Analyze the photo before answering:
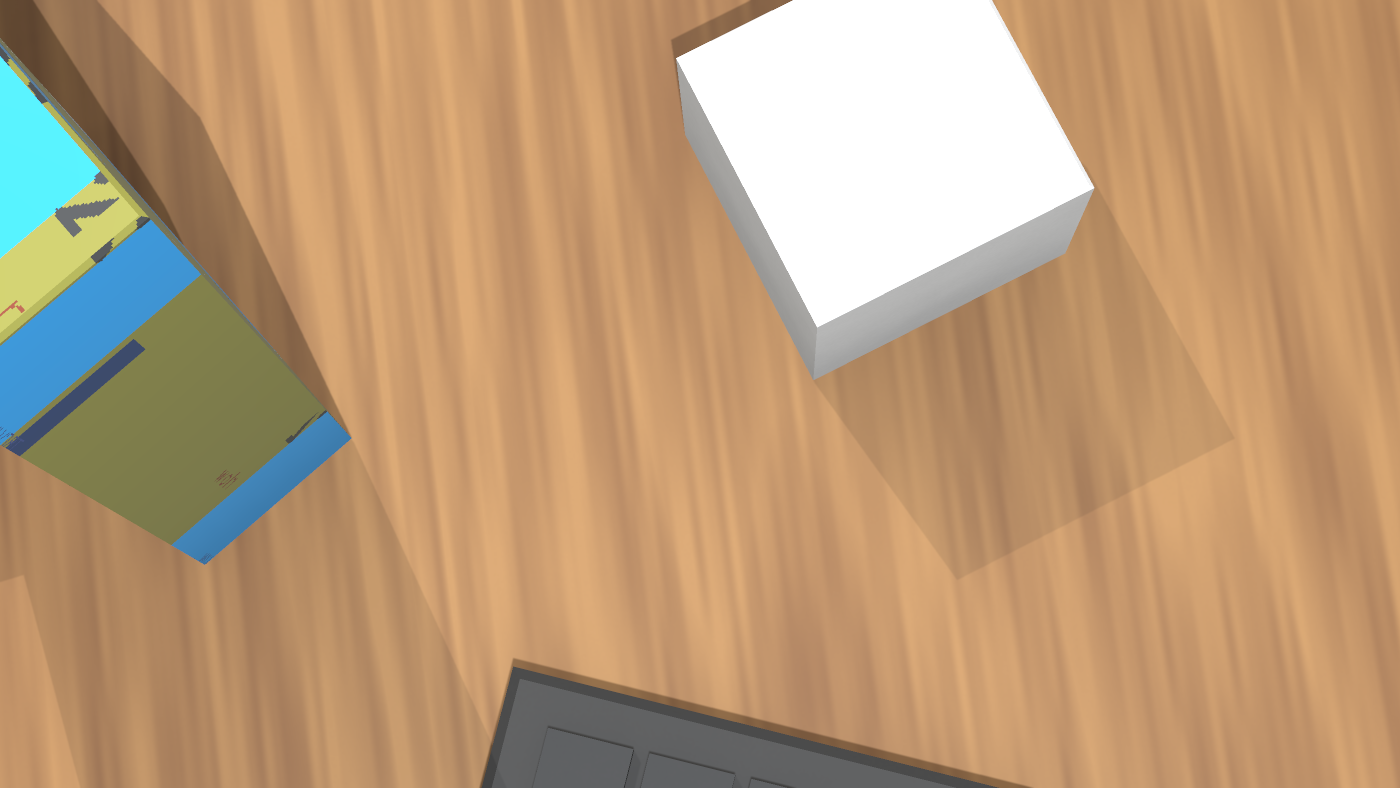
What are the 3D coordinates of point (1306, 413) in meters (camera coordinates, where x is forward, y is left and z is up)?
(0.558, -0.115, -0.004)

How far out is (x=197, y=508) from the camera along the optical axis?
518mm

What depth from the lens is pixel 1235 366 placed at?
0.559 meters

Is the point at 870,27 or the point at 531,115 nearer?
the point at 870,27

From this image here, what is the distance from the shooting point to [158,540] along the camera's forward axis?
55.9 centimetres

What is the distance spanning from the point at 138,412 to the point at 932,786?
6.66 inches

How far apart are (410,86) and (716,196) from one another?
6.4 centimetres

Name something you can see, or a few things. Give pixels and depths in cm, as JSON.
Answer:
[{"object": "cube", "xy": [880, 163], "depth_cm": 51.2}]

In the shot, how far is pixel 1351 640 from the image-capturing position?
550mm

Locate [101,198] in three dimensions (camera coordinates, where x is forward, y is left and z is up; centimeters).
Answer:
(37.9, 7.7, 2.5)

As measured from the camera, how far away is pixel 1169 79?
1.868 feet

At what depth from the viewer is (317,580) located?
557 millimetres

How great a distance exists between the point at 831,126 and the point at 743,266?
0.190ft

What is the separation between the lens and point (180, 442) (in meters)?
0.476

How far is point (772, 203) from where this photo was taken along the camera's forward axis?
512 mm

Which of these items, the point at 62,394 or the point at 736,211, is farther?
the point at 736,211

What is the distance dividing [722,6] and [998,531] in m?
0.116
